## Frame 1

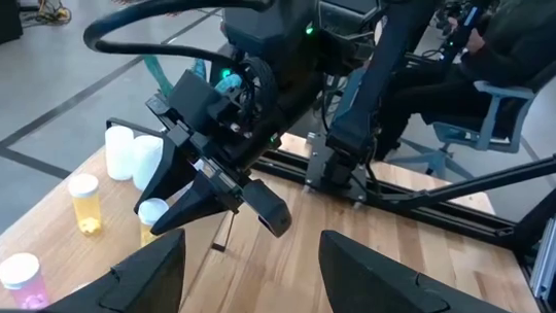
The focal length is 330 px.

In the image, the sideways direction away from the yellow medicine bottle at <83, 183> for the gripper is right.
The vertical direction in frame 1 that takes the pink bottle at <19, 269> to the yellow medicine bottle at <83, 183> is up.
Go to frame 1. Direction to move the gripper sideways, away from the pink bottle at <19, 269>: right.
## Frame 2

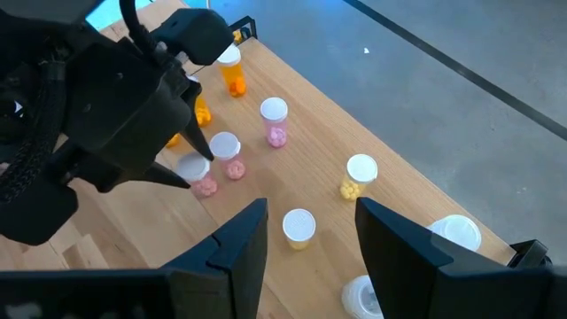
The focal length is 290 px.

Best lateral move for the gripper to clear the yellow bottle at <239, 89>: right.
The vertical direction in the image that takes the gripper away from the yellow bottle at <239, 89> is down.
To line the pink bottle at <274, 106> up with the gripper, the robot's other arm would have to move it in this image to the right.
